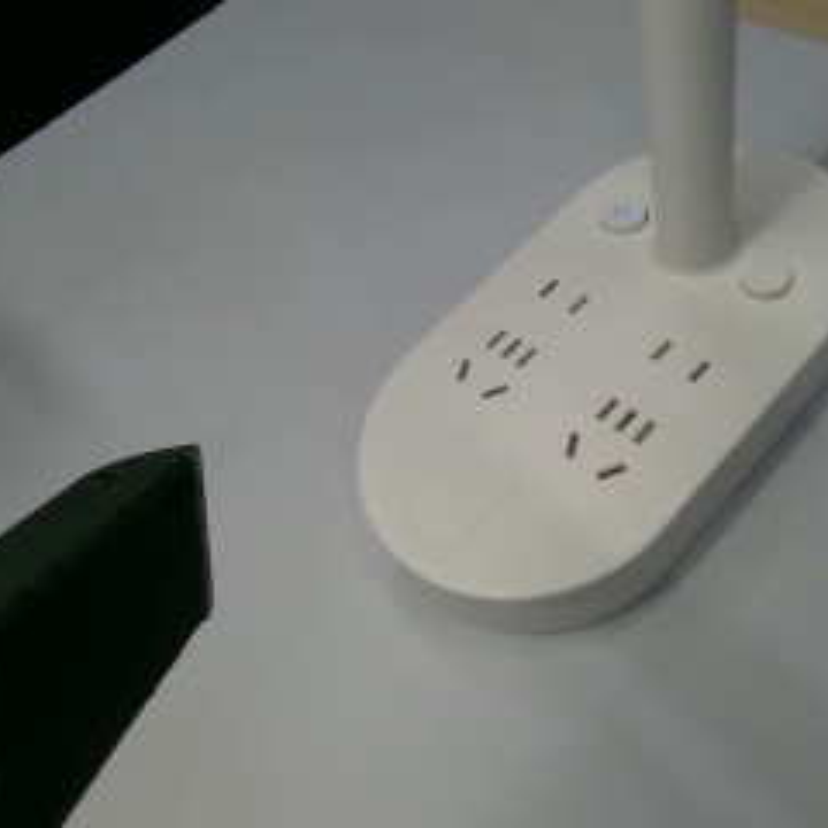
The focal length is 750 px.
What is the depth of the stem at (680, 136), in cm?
19.0
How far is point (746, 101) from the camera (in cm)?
30.5
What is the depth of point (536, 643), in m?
0.209
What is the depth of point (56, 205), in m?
0.397
